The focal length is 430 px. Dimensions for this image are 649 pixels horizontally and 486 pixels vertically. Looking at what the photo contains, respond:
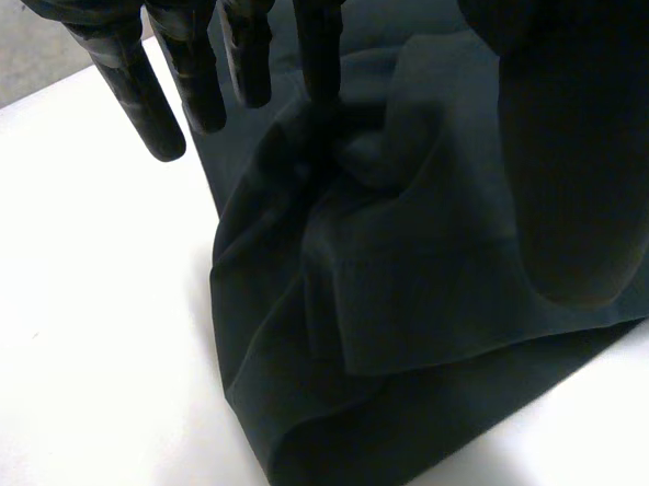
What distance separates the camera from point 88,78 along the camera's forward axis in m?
0.65

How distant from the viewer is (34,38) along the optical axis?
2.082 ft

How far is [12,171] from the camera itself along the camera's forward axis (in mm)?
515

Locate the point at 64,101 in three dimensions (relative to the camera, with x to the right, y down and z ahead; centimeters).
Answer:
(-37.1, -20.3, 61.3)

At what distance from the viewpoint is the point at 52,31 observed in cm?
63.9

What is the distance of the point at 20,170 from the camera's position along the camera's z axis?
0.52 metres

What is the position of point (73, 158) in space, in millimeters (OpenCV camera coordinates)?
(-298, -101, 513)

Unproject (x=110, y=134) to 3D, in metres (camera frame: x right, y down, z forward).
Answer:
(-0.266, -0.136, 0.534)

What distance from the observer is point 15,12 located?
0.61 m

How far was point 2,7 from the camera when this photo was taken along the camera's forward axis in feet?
1.98

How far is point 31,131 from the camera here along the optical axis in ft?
1.88

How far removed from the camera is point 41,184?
48.8cm
